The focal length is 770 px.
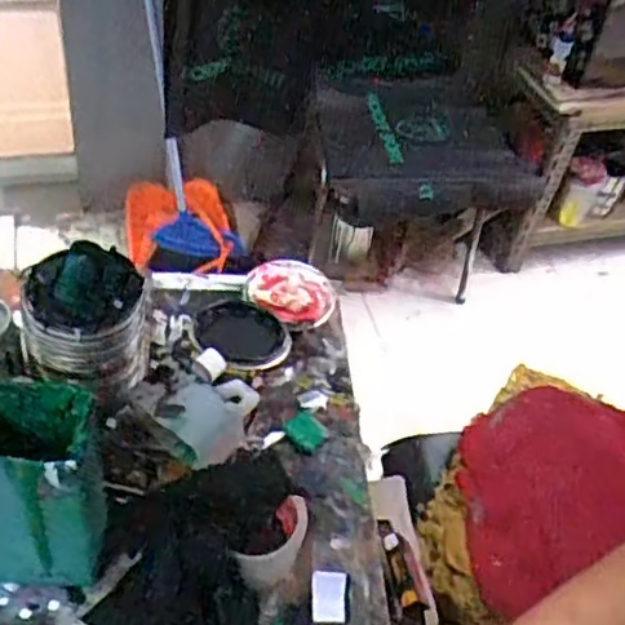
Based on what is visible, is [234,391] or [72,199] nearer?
[234,391]

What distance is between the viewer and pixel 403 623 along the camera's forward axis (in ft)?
2.19

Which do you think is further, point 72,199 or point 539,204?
point 72,199

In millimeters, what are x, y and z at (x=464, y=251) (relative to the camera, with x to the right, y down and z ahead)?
(410, -166, 2088)

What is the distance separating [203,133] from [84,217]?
17.99 inches

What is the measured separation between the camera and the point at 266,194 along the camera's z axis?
6.937 ft

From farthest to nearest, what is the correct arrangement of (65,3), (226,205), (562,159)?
(226,205), (562,159), (65,3)

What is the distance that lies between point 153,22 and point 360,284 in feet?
3.19

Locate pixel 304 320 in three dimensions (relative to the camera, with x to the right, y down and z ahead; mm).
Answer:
(-10, 9, 862)

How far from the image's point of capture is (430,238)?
79.75 inches

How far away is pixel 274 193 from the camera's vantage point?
2089mm

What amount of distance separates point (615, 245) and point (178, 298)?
1668 mm

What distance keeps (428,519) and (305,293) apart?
329mm

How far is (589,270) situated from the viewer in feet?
7.88

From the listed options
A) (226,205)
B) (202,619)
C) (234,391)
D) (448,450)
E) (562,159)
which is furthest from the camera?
(226,205)

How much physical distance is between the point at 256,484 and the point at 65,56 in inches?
61.07

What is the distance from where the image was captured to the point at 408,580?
2.300ft

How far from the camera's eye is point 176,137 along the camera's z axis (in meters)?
1.99

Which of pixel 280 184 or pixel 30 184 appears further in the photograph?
pixel 30 184

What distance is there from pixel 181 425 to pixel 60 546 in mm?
157

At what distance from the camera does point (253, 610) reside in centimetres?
64.0

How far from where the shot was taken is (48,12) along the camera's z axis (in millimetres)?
1811

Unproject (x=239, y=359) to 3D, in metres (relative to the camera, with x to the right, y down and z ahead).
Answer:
(-0.071, 0.046, 0.750)
